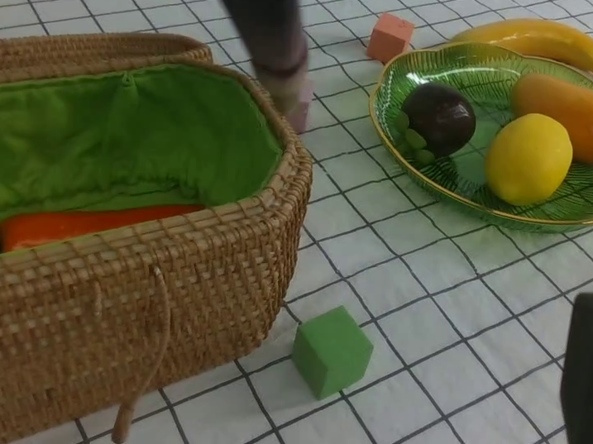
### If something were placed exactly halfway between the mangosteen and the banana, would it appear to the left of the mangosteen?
no

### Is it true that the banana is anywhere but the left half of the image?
yes

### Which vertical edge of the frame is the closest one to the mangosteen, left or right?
right

